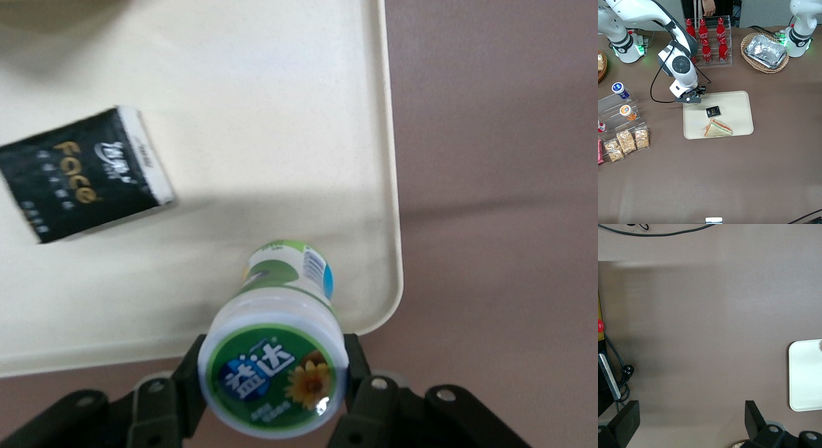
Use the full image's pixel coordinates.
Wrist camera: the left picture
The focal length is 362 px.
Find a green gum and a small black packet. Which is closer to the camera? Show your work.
Green gum: pixel (275, 368), depth ≈ 12.6 cm
Small black packet: pixel (84, 186), depth ≈ 18.2 cm
Comparison: 12.6 < 18.2
Closer to the camera: green gum
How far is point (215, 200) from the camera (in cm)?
21.4
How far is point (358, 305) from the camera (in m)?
0.23
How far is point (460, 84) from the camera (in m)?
0.20
